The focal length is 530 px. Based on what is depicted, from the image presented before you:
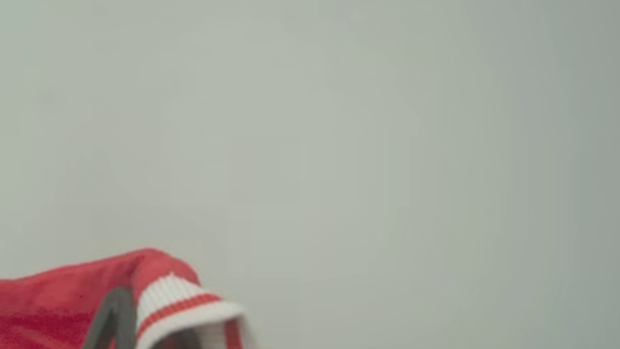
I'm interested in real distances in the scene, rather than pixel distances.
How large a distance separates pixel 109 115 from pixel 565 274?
0.365 metres

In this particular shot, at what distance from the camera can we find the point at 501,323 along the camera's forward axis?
430 millimetres

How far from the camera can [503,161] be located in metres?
0.418

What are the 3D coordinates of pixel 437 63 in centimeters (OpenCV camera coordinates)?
(8.2, -7.2, 41.4)

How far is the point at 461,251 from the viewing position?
0.427 meters

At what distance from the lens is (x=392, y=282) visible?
1.424ft

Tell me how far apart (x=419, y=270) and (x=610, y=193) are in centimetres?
12.7

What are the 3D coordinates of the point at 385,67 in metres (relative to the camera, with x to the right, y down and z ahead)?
(0.048, -0.072, 0.417)

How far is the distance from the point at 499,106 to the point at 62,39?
334 mm

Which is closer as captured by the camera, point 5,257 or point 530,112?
point 530,112

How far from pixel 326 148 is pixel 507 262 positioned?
0.153 meters

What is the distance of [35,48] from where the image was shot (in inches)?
17.27

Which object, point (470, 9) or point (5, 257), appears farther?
point (5, 257)

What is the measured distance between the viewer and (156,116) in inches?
17.14

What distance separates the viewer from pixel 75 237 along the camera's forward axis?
45.3cm

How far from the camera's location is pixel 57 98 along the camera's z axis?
0.442m

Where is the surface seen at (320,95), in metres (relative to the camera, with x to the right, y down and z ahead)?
(0.005, -0.056, 0.423)

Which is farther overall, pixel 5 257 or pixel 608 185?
pixel 5 257

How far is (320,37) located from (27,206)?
0.291m

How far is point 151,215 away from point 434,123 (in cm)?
22.7

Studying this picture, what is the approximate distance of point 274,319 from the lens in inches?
17.56
